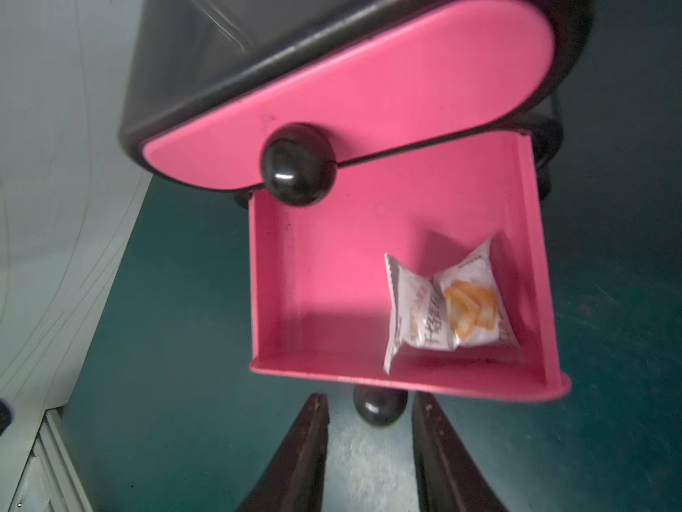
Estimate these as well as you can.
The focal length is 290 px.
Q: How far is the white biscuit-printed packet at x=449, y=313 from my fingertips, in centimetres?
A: About 6.3 centimetres.
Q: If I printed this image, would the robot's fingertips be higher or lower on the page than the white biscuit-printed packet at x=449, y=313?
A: Lower.
